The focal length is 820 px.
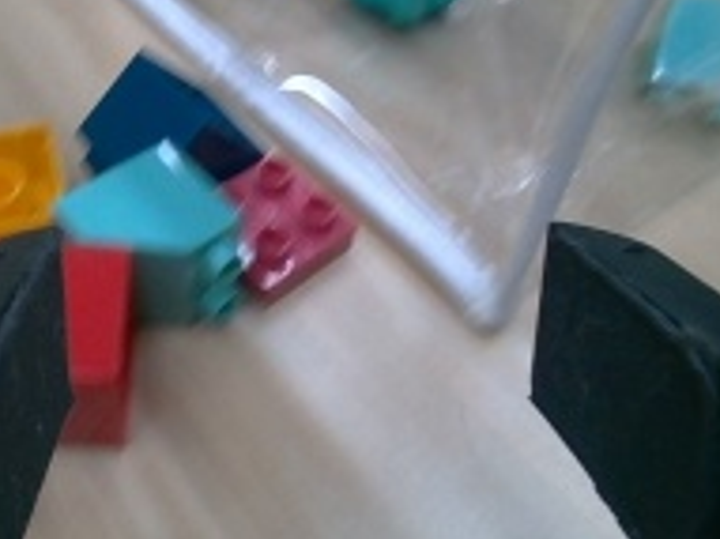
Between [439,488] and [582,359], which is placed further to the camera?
[439,488]

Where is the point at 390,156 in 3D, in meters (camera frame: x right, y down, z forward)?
(0.008, -0.033, 0.238)

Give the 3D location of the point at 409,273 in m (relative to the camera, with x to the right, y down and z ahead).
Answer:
(0.012, 0.001, 0.215)

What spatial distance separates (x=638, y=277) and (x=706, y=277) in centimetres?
15.6

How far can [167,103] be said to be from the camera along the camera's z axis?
0.20 metres

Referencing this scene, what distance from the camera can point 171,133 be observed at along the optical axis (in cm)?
19.5

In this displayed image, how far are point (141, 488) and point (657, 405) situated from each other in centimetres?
11.8

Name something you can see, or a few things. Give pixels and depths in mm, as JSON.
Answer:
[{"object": "teal brick", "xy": [156, 224], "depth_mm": 171}]

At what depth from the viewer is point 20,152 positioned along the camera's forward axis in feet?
0.62

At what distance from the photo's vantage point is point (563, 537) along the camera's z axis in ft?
0.60

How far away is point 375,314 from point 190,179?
5.8 centimetres

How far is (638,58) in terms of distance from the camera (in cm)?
28.5

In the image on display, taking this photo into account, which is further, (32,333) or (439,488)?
(439,488)

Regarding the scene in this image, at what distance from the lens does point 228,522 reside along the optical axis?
16.9 cm

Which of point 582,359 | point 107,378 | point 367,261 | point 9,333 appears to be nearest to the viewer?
point 9,333

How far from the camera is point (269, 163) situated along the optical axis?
8.26 inches

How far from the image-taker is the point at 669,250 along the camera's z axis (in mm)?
236

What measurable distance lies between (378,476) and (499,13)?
175 millimetres
